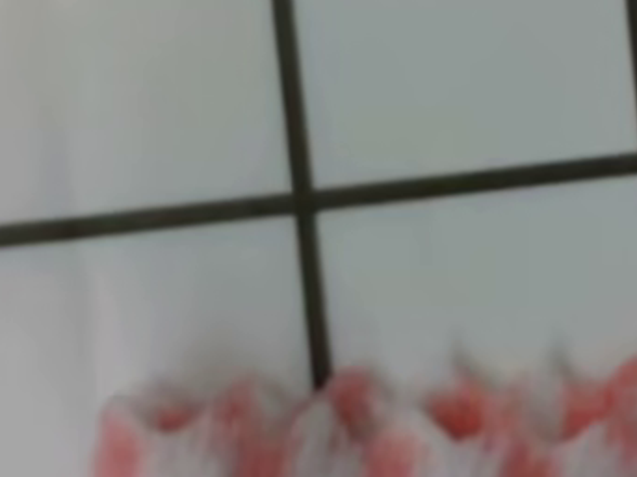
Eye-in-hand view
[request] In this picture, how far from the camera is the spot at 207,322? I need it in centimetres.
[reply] 13.8 cm
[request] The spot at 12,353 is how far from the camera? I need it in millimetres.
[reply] 136 mm
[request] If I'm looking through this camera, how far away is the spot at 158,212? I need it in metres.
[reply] 0.137 m
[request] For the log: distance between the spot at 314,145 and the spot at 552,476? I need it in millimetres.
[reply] 49 mm
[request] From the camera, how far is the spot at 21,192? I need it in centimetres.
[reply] 13.6 cm
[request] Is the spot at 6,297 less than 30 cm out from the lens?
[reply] yes
